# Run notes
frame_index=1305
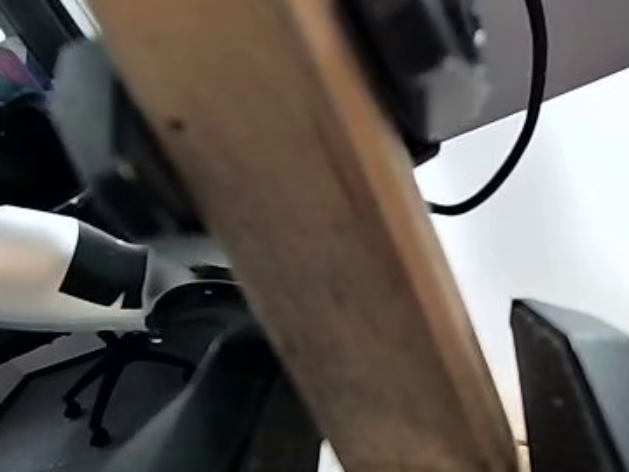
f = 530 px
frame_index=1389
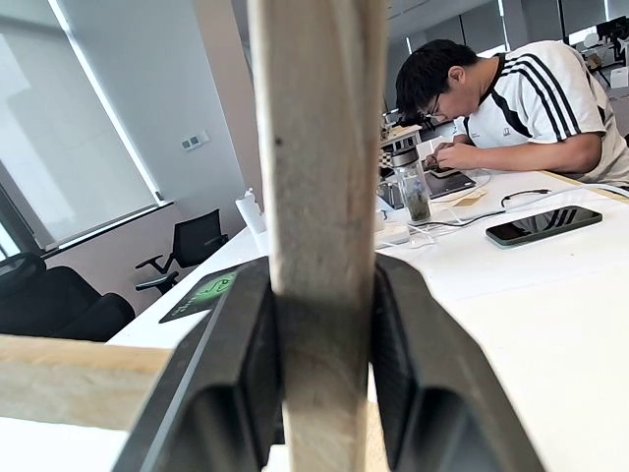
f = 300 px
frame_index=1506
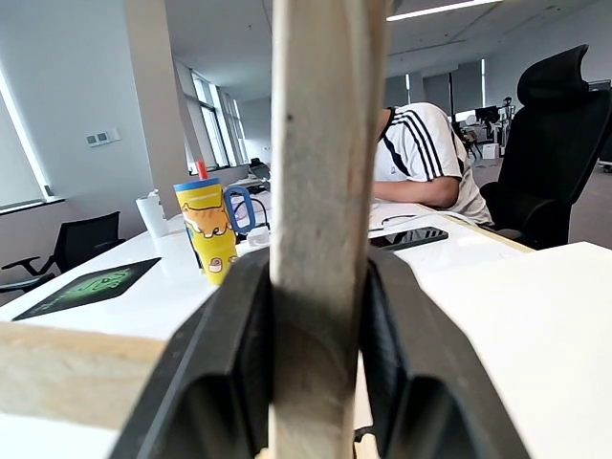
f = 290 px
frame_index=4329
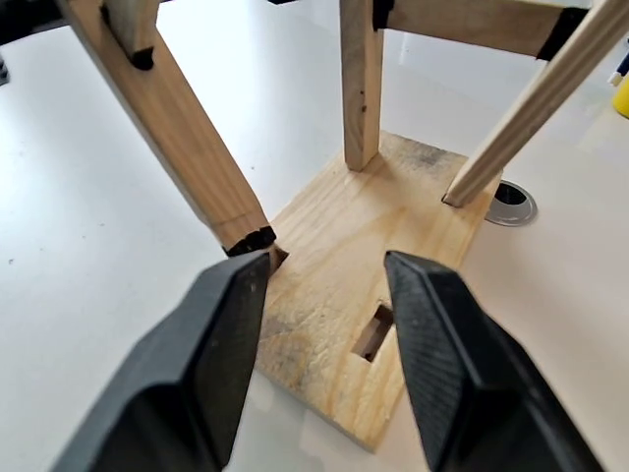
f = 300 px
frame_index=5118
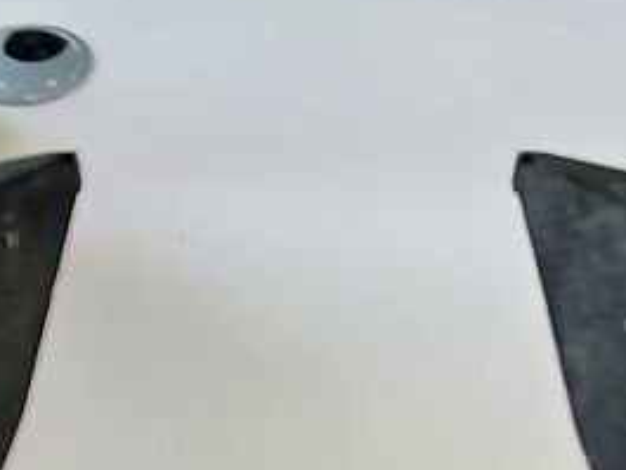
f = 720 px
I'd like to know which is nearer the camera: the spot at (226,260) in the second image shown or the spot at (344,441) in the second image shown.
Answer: the spot at (344,441) in the second image shown
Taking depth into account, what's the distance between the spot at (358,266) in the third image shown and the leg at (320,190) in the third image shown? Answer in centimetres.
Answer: 1.9 centimetres
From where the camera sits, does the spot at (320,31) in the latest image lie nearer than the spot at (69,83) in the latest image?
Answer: no
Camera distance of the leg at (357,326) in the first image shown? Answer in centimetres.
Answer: 6.8 centimetres
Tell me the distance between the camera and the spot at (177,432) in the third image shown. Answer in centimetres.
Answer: 4.9 centimetres
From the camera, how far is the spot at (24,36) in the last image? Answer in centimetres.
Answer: 33.4 centimetres
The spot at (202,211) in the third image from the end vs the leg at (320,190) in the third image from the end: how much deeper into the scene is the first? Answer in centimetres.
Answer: 48.5 centimetres
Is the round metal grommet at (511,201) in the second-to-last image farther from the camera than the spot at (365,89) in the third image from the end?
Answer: yes
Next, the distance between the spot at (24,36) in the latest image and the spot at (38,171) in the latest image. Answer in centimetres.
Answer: 28.3 centimetres
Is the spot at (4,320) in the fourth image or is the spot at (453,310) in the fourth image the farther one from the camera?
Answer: the spot at (4,320) in the fourth image
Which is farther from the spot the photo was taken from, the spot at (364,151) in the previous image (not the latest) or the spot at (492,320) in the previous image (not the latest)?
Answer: the spot at (364,151) in the previous image (not the latest)
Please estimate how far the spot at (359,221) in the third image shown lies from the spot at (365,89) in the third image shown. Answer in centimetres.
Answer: 2.8 centimetres
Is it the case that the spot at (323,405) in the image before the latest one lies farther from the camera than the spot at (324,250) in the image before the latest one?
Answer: no
